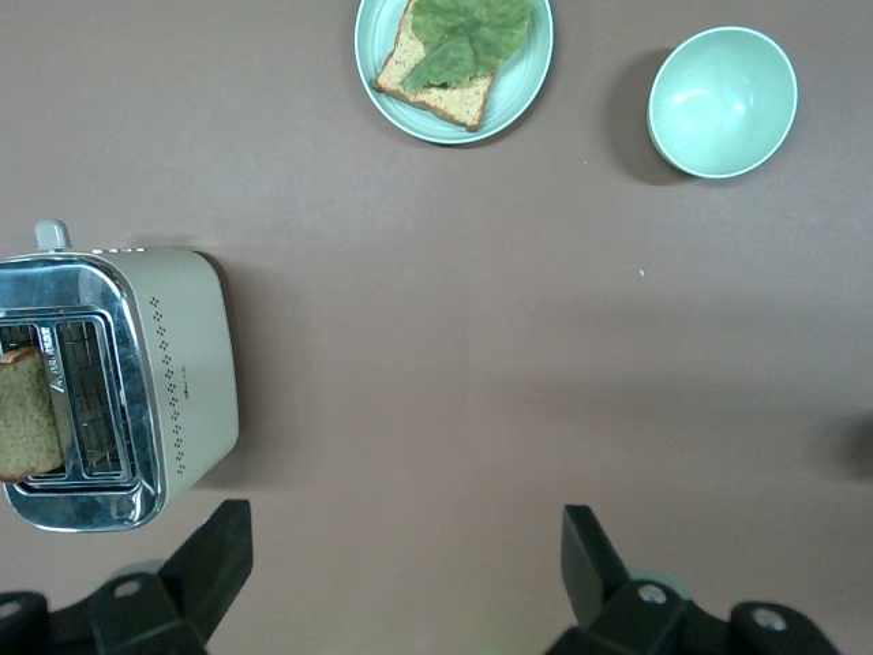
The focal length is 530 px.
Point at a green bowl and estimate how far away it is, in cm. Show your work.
Location: (723, 101)
Edge pixels: (659, 71), (786, 134)
Apparent size = √((786 - 659)² + (134 - 71)²) = 142 px
Physical size ≈ 13.8 cm
Depth = focal length · physical size / apparent size = 530 · 13.8 / 142 = 51.5 cm
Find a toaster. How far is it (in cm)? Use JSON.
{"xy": [128, 328], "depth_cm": 43.7}
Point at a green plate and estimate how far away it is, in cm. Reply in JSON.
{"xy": [520, 81], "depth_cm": 54.0}
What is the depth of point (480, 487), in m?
0.630
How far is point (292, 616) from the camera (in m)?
0.677
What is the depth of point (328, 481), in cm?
64.1
